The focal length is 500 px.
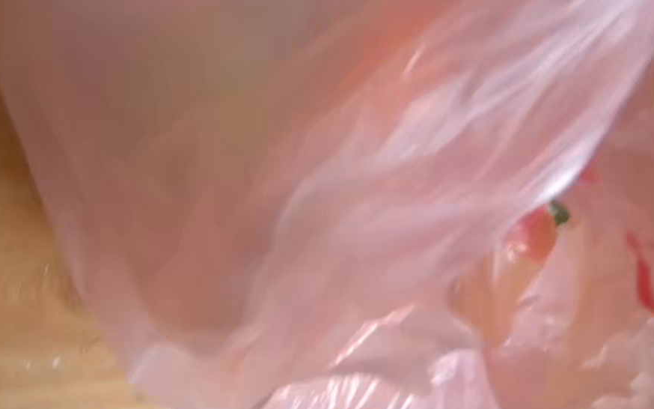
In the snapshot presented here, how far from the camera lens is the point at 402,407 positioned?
17.6cm

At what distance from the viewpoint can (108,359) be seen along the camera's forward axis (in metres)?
0.229

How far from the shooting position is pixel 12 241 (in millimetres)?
212

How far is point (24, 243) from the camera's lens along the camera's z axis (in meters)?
0.215
